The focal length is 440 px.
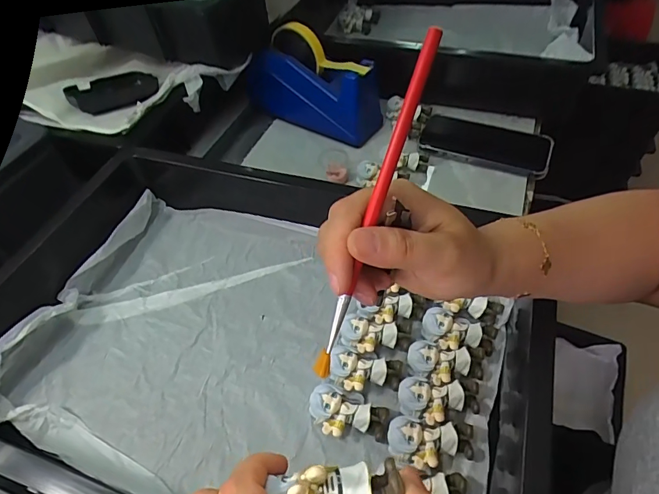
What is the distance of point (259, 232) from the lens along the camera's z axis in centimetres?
49.1

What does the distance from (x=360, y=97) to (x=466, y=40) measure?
0.493ft

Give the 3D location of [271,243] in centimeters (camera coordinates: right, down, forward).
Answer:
(-6.5, -0.4, 48.6)

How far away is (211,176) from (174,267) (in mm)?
108

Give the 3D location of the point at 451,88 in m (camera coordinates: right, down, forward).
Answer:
(0.177, -0.230, 0.632)

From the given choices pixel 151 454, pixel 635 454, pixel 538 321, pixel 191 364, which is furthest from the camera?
pixel 191 364

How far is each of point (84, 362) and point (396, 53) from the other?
52.3cm

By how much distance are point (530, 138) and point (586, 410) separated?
78.5cm

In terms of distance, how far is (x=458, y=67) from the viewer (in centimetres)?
58.4

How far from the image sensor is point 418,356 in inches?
14.46

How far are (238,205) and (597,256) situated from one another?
32.8 cm

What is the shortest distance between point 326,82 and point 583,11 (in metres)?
0.430

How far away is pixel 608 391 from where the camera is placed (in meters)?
1.052

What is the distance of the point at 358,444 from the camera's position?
1.147 feet

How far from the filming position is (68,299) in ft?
1.378

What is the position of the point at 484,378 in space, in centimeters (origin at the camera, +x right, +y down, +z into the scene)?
(13.3, 11.3, 37.5)

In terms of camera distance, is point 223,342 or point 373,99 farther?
point 373,99

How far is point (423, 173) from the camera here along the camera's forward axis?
1.857ft

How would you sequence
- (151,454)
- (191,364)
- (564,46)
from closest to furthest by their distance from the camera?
(151,454) < (191,364) < (564,46)

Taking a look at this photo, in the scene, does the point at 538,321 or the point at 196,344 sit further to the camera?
the point at 196,344

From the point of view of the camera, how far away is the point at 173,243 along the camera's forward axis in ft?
1.611

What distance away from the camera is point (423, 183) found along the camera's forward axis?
57.0 cm
